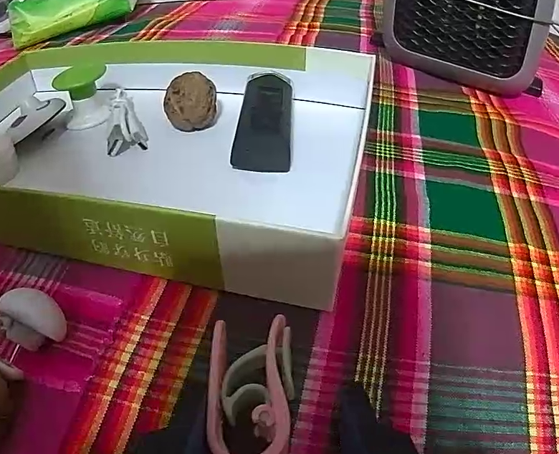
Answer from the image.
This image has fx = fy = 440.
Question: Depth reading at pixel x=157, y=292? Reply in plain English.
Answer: Roughly 15.4 cm from the viewpoint.

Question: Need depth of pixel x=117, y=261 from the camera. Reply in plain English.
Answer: Somewhere near 15.4 cm.

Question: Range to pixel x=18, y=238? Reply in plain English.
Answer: That's 16.1 cm.

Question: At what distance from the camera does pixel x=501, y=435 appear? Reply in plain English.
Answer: It's roughly 11.3 cm from the lens.

